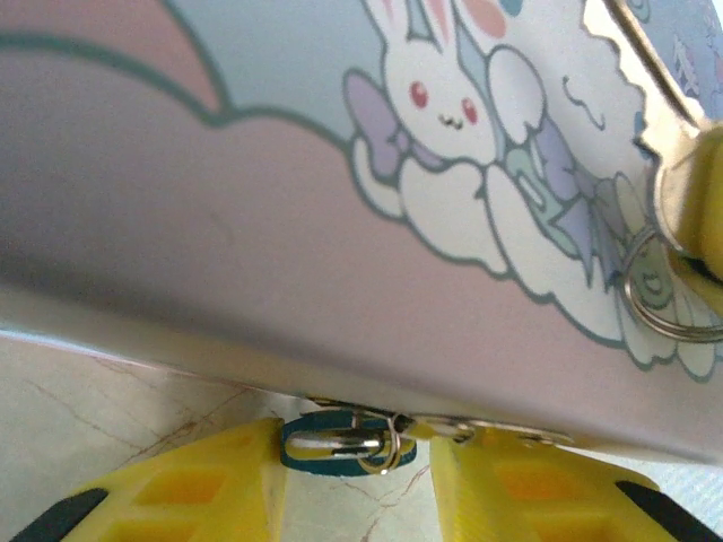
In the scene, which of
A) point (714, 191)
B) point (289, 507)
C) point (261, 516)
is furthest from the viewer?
point (289, 507)

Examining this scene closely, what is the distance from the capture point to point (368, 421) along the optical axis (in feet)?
0.24

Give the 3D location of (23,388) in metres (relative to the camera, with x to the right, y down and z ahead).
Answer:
(-0.057, 0.020, 0.075)

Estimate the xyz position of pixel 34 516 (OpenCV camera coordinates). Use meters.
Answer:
(-0.053, 0.041, 0.073)

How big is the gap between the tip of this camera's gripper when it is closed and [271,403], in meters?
0.02

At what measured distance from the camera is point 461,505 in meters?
0.07

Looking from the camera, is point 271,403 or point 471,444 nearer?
point 471,444

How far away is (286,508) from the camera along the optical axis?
0.325 feet

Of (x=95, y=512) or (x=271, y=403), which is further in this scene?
(x=271, y=403)

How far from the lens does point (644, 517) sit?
0.182 ft

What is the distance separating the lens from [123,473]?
67 mm

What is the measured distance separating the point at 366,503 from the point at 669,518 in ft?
0.24

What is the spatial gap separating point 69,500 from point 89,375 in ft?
0.09

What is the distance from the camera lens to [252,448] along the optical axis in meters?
0.07

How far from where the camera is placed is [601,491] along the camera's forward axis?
6.1 cm

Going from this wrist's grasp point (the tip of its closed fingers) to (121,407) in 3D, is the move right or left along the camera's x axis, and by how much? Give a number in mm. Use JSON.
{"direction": "left", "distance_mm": 45}

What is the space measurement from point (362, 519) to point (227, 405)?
0.05 m

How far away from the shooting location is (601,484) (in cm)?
6.2

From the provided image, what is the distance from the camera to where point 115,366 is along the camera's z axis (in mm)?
84

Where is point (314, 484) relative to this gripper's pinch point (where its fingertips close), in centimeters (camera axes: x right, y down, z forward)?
(-1.0, 1.5, 1.2)

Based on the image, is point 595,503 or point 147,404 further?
point 147,404

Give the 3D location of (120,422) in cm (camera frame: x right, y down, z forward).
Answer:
(-4.4, 2.8, 8.3)

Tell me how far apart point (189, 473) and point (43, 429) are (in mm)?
28

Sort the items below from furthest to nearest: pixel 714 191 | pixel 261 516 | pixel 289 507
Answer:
1. pixel 289 507
2. pixel 261 516
3. pixel 714 191

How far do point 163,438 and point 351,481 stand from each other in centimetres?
4.8

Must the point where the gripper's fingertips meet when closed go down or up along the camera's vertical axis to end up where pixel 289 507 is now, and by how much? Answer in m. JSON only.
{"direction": "down", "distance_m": 0.018}

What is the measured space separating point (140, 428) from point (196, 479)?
22 millimetres
